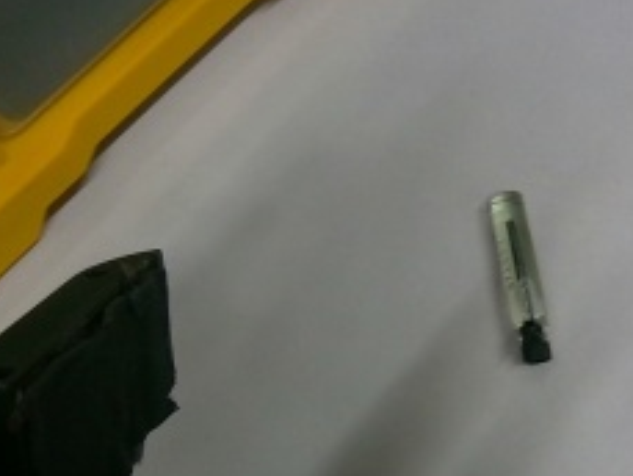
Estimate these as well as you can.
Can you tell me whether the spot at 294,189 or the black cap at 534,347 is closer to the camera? The black cap at 534,347.
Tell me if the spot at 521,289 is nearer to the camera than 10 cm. No.
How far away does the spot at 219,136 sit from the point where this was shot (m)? 0.208 m.
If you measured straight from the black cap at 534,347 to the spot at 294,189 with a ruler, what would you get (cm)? 8.9 cm.
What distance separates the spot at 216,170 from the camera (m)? 0.203 m.
